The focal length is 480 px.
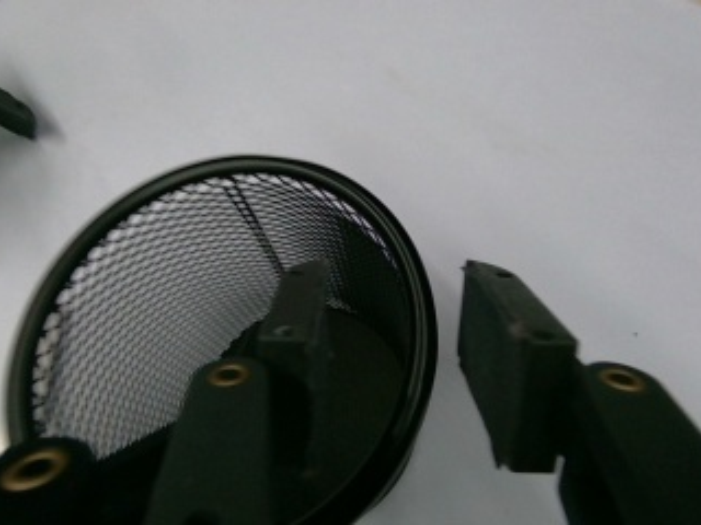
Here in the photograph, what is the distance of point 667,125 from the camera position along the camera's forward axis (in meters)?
0.221

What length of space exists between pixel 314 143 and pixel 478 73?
94 mm

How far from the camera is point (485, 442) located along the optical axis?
0.171 meters

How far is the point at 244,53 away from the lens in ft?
0.907

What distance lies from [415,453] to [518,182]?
127 mm

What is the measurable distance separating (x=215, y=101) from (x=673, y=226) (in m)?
0.231

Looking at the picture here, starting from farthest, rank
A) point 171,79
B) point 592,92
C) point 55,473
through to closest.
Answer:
point 171,79 > point 592,92 > point 55,473

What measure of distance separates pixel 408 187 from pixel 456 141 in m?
0.035

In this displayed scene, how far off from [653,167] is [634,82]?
0.052 metres

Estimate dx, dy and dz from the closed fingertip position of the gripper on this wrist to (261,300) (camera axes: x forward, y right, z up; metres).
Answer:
(0.079, -0.044, -0.007)

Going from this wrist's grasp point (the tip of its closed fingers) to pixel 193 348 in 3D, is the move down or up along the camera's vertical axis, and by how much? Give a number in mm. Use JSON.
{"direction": "down", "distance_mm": 24}

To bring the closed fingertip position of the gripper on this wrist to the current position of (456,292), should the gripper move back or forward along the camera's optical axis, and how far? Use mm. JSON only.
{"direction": "forward", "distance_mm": 86}

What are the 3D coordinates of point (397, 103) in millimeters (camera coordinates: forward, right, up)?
(246, 24, 82)

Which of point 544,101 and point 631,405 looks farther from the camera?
point 544,101

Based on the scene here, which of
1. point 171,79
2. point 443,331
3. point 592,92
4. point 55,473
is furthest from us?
point 171,79

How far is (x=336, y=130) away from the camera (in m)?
0.243

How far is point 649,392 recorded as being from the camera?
0.216 feet

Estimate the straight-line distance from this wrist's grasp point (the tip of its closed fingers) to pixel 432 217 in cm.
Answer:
11.0

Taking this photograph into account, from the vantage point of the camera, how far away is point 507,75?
246 mm

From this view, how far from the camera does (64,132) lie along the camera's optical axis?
0.875 feet

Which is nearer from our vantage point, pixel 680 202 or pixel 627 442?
pixel 627 442

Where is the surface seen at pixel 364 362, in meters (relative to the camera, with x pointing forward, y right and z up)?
(0.188, 0.006, -0.039)

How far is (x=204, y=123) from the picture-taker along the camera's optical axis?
25.6cm

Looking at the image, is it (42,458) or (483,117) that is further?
(483,117)

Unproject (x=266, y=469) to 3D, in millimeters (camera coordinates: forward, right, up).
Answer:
(53, -9, -23)

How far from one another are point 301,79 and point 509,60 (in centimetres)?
11.1

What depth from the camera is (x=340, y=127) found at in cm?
24.3
